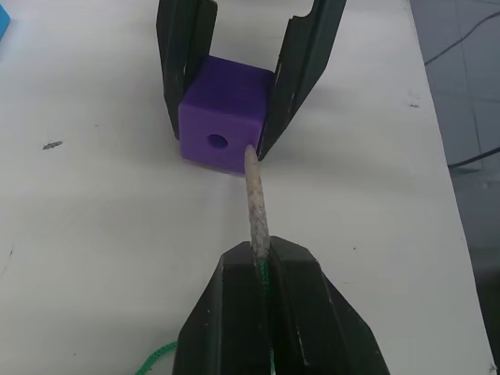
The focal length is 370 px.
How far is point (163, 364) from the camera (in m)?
0.120
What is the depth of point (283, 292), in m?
0.072
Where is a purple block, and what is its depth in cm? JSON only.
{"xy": [222, 108], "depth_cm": 12.6}
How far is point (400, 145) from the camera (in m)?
0.161
